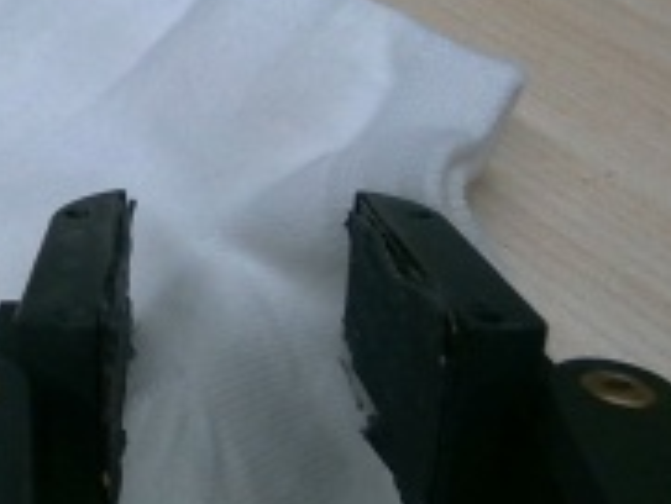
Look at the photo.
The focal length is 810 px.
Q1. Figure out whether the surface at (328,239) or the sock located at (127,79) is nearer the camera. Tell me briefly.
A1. Looks like the surface at (328,239).

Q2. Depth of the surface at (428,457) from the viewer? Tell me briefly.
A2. Maybe 7.5 cm.

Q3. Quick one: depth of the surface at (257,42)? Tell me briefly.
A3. Somewhere near 12.3 cm.

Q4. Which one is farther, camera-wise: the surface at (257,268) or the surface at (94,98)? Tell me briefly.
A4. The surface at (94,98).

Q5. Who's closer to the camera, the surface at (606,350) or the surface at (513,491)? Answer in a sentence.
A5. It's the surface at (513,491).

